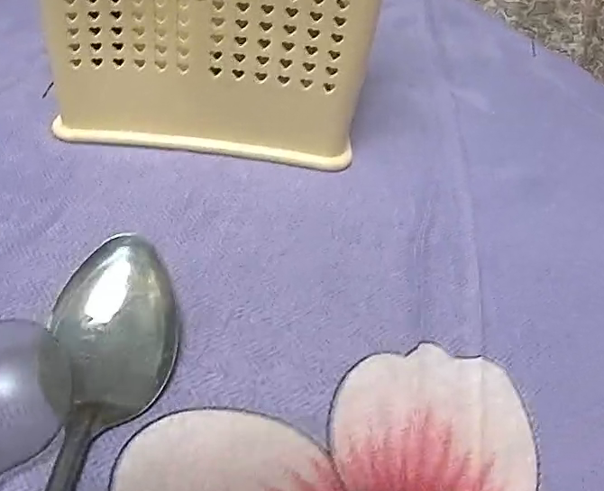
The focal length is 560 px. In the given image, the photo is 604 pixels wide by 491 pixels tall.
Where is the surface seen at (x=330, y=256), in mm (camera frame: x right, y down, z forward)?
(10, 4, 195)

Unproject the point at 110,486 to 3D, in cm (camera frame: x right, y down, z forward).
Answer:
(-4.4, 5.6, 11.5)

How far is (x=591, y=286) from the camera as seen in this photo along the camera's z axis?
0.221 m

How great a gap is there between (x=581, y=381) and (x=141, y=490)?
151 millimetres

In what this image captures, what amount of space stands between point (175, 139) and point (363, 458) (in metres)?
0.156

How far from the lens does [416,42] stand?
42.2 cm

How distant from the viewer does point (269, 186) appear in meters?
0.221

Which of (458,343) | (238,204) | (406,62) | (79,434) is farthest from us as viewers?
(406,62)

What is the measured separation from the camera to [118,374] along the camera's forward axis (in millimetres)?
128

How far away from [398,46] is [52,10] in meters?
0.276

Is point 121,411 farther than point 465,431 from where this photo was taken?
No

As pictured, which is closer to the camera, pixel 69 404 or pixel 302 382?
pixel 69 404

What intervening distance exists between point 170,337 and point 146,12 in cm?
13.0

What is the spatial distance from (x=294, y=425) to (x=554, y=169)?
23.8 centimetres

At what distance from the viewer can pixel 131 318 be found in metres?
0.134

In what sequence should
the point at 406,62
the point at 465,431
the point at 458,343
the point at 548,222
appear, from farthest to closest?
1. the point at 406,62
2. the point at 548,222
3. the point at 458,343
4. the point at 465,431

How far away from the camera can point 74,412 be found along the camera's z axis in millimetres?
120

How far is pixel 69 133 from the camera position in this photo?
0.749 ft

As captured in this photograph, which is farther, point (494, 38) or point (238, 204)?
point (494, 38)

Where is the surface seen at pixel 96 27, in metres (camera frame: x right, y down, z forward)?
(-0.076, -0.093, 0.204)

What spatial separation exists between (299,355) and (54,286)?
7.9 centimetres

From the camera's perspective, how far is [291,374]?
0.152 metres

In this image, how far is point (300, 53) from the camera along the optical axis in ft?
0.686
